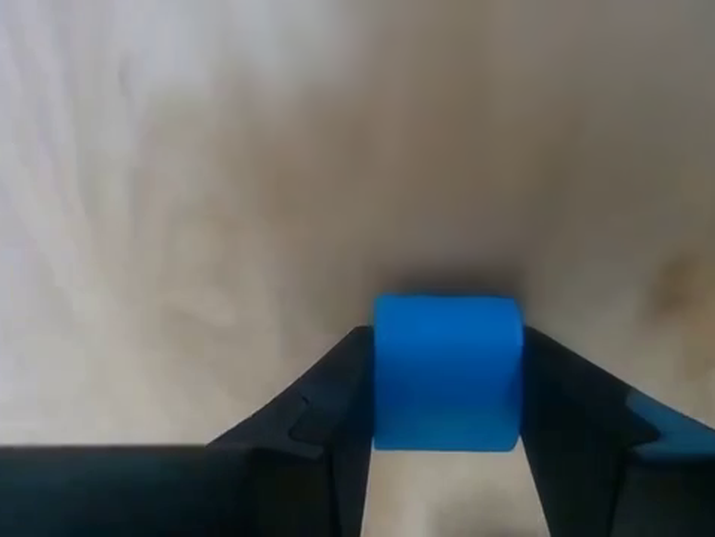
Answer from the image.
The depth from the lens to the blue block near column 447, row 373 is 0.092 metres.
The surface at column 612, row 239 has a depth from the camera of 0.094 metres.
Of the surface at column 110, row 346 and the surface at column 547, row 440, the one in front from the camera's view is the surface at column 547, row 440.
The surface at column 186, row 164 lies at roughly 0.093 metres from the camera.
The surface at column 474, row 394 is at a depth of 0.093 metres.
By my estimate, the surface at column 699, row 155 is 0.084 metres from the camera.
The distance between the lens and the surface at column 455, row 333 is 0.093 metres.
